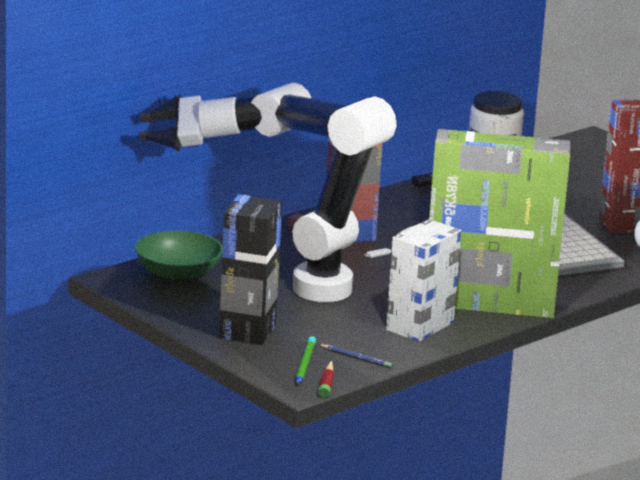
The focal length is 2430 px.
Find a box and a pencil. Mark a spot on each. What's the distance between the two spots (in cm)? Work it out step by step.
Box: pixel (503, 217), depth ≈ 361.7 cm
Pencil: pixel (357, 355), depth ≈ 350.9 cm
Difference in the image plane ≈ 29.7 cm
Depth difference = 361.7 - 350.9 = 10.8 cm
Distance = √(difference in the image plane² + depth difference²) = √(29.7² + 10.8²) = 31.6 cm
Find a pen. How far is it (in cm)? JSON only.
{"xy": [305, 360], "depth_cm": 347.4}
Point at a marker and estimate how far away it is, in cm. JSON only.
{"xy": [326, 381], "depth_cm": 340.3}
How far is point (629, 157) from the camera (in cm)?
393.5
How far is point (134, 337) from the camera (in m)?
4.07
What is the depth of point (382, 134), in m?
3.56
